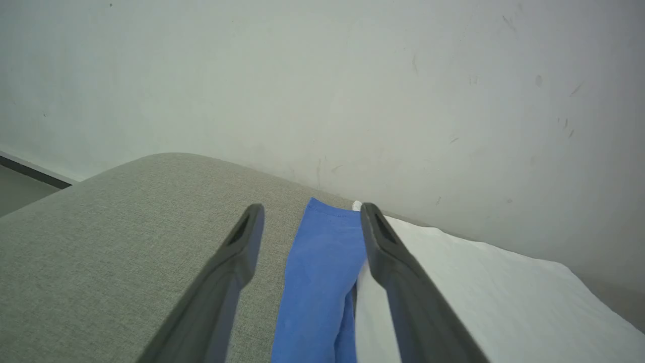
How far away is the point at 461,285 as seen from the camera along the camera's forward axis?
260 millimetres

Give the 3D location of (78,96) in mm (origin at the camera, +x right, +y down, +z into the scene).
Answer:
(-572, -186, 559)

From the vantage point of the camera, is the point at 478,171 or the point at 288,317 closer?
the point at 288,317

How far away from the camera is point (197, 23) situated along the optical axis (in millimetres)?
438

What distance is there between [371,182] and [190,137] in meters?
0.41

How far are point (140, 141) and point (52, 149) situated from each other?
0.34 metres

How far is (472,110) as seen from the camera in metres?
0.41

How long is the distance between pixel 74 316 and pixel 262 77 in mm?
415

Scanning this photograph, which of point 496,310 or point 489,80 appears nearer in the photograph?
point 496,310

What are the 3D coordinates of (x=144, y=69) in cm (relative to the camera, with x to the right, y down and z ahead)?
(-36.2, -21.7, 49.6)

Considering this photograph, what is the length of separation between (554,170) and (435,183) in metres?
0.20

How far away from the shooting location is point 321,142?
48.9 centimetres

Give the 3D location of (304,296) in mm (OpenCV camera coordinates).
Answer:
(-14, 106, 215)

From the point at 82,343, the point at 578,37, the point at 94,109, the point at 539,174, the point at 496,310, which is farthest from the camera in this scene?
the point at 94,109

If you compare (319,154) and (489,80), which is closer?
(489,80)

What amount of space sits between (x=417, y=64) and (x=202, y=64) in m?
0.39

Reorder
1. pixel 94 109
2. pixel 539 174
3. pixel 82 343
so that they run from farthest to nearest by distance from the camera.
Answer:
pixel 94 109 > pixel 539 174 > pixel 82 343

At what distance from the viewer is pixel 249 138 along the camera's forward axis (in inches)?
20.37

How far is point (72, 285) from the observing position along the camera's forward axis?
0.18m

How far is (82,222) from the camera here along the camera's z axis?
0.23 meters

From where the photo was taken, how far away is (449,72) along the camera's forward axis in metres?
0.39

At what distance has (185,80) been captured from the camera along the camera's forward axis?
49.0cm

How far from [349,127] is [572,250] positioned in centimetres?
51.8
